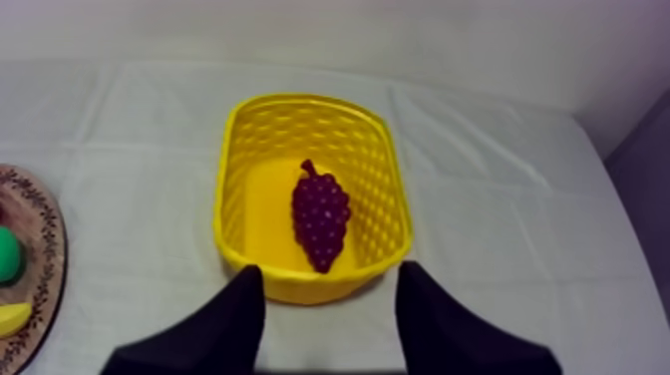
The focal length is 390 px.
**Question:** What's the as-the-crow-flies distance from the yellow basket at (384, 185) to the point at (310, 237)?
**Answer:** approx. 96mm

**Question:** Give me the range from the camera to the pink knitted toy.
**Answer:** not found

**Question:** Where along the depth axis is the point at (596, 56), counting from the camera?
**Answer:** approx. 633mm

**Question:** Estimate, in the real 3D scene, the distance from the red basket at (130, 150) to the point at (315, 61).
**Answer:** not in frame

